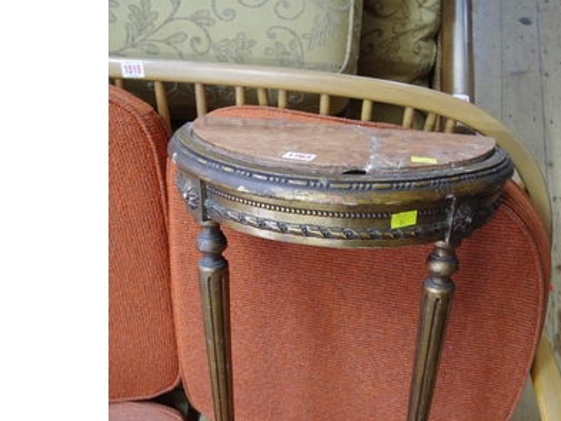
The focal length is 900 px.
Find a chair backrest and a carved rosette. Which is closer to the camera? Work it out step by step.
Chair backrest: pixel (369, 336), depth ≈ 126.6 cm
Carved rosette: pixel (189, 191), depth ≈ 100.7 cm
Depths: 100.7 < 126.6
Closer to the camera: carved rosette
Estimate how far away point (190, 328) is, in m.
1.34
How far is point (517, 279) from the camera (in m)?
1.18
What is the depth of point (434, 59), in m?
1.57
